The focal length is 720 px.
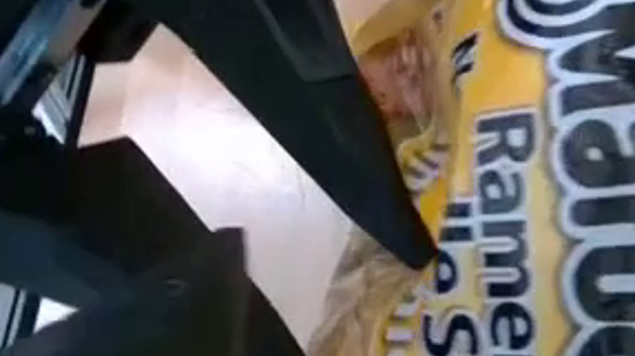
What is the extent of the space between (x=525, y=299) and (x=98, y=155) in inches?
3.91

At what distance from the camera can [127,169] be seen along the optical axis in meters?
0.16

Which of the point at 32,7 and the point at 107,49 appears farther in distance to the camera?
the point at 107,49

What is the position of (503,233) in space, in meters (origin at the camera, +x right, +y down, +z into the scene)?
(0.025, 0.007, 0.094)

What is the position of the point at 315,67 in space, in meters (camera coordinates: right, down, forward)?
(0.000, -0.017, 0.113)

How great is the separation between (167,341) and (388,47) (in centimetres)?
7.2

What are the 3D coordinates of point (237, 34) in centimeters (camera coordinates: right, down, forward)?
(-1.2, -2.2, 11.3)

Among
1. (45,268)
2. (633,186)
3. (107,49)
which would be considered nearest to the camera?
(633,186)

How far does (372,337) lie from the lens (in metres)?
0.12

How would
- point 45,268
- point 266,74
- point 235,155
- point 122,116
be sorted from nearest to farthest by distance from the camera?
point 266,74 < point 45,268 < point 235,155 < point 122,116

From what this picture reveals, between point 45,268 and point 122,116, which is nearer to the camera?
point 45,268

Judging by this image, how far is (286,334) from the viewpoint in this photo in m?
0.13

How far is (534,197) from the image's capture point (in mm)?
90

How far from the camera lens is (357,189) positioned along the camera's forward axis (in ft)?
0.37

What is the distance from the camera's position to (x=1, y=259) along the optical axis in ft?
0.44

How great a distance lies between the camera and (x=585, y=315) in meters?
0.08

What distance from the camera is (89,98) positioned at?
0.42 m

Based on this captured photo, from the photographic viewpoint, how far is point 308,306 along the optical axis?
0.693 feet

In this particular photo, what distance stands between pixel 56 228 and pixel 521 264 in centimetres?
8.2

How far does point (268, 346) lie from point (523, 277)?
5.4 cm

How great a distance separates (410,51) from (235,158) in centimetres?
16.0

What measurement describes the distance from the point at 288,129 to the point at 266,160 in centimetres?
14.7

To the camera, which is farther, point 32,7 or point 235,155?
point 235,155
